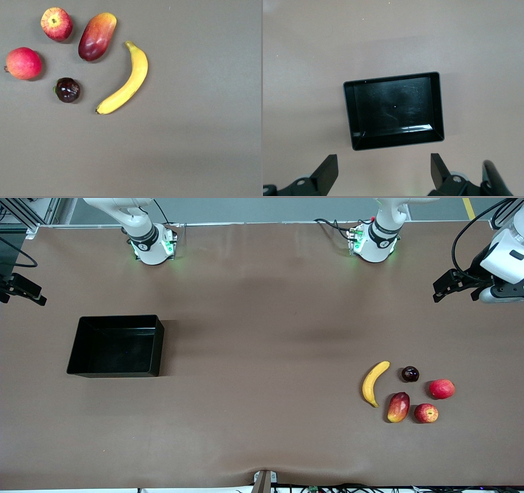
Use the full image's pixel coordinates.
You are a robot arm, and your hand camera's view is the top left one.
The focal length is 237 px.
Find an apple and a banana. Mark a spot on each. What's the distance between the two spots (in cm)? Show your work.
Apple: pixel (57, 24), depth ≈ 52.5 cm
Banana: pixel (134, 82), depth ≈ 56.0 cm
Offset across the image ≈ 21.5 cm
Depth offset = 56.0 - 52.5 = 3.5 cm
Distance = √(offset across the image² + depth offset²) = √(21.5² + 3.5²) = 21.8 cm
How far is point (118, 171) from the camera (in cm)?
62.9
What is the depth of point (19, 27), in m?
0.588
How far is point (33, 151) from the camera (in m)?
0.629
